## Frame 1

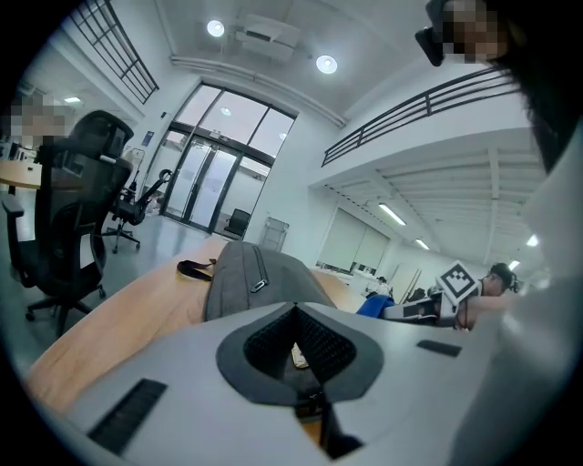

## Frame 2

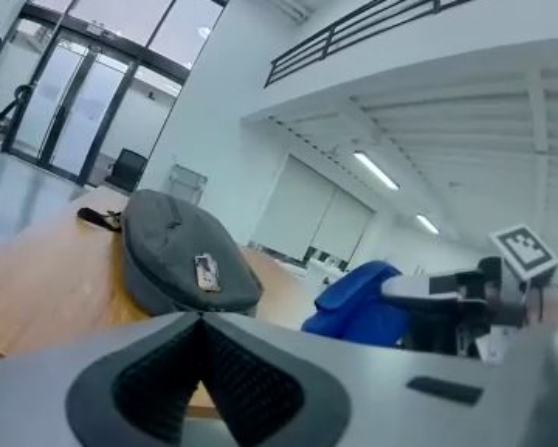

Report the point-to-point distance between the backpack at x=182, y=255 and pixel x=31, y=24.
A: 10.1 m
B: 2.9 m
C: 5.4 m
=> C
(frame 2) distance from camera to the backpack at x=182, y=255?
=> 0.4 m.
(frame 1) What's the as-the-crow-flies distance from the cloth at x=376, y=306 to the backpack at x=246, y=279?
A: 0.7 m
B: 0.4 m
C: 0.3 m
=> C
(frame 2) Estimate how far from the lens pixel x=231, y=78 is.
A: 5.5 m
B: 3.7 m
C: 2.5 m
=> B
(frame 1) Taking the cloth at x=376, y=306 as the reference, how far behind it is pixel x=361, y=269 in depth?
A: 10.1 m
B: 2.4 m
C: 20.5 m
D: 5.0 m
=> D
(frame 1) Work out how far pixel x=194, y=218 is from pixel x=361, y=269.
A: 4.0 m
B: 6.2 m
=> B
